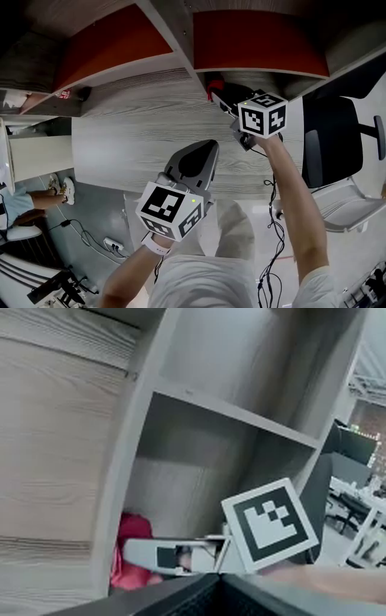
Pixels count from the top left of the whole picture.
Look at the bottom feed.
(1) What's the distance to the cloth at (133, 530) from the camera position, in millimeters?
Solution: Approx. 234 millimeters
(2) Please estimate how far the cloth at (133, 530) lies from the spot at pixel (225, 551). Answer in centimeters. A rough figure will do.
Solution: Approx. 11 centimeters
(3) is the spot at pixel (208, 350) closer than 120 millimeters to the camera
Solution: No
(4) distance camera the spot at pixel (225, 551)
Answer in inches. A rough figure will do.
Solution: Approx. 7 inches
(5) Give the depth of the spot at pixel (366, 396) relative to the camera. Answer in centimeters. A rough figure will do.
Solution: Approx. 402 centimeters
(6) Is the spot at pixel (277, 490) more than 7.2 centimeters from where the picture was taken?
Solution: Yes
